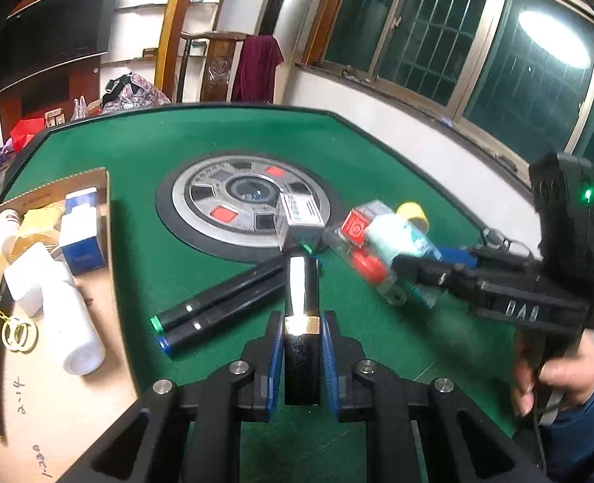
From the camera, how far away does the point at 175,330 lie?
14.1cm

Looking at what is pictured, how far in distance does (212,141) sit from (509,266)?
17.38 inches

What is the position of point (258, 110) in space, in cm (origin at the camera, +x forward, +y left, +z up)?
(60.1, 10.5, 35.0)

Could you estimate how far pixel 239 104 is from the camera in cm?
58.8

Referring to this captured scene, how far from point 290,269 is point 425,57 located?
1.74 metres

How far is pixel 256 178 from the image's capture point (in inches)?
12.76

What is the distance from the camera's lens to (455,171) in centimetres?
106.1

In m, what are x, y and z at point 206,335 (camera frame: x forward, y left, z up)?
(0.157, 0.063, -0.064)

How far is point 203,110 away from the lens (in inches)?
20.61

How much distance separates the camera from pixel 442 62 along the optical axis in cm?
104.3

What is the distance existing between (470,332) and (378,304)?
120mm

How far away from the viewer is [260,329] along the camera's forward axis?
17.4 cm

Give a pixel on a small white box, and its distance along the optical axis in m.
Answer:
(299, 214), 0.226 m

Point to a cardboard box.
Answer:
(78, 386)

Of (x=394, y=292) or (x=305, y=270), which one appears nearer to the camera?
(x=305, y=270)

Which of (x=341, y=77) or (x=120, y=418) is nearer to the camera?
(x=120, y=418)

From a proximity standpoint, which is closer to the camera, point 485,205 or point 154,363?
point 154,363

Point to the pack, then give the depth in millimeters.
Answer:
(402, 239), 177 millimeters

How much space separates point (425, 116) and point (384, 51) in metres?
0.66

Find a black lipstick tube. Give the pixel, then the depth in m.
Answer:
(302, 304), 0.116 m

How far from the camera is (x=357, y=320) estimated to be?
0.20 m
